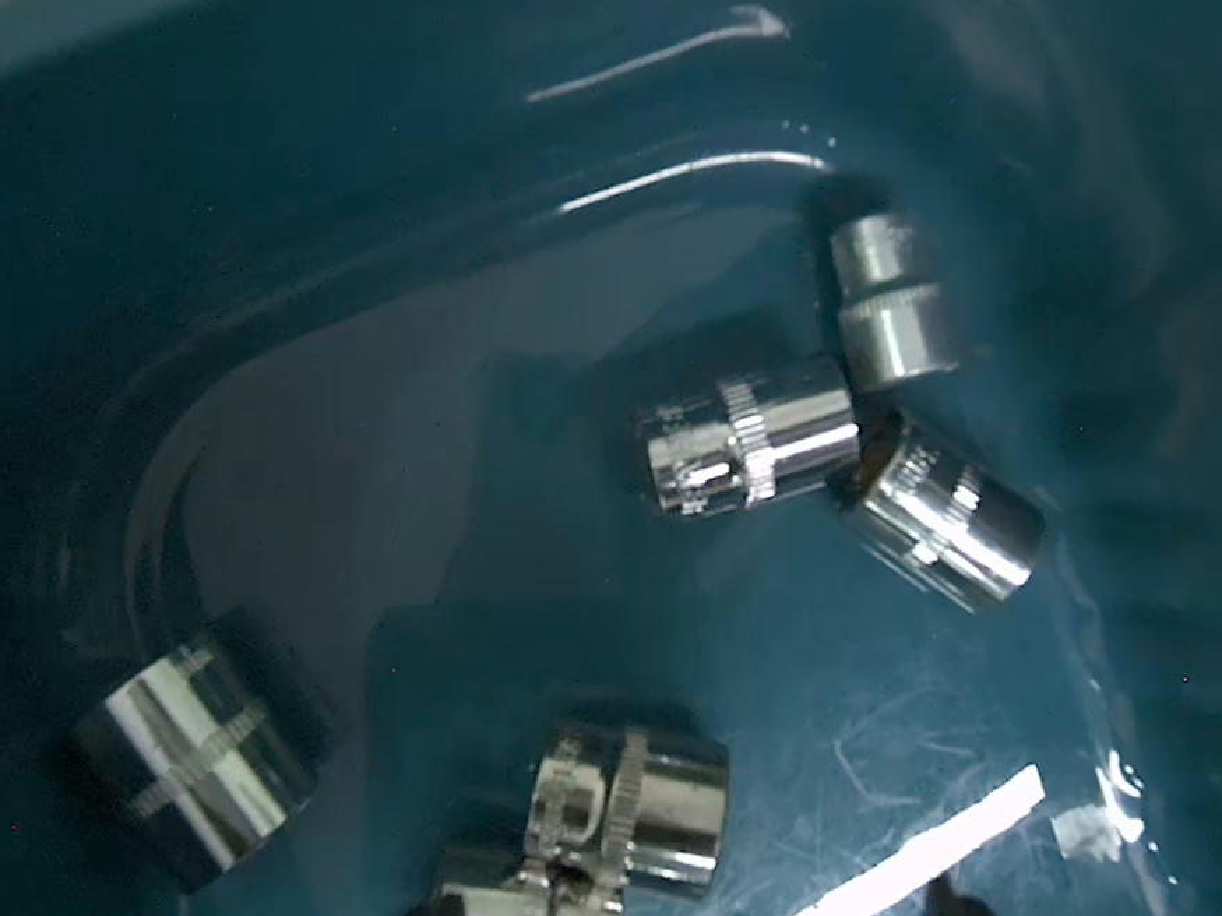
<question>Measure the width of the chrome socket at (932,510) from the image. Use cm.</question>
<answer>1.8 centimetres</answer>
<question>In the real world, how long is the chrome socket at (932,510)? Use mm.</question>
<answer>29 millimetres</answer>
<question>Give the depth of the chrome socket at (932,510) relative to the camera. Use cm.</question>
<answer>13.3 centimetres</answer>
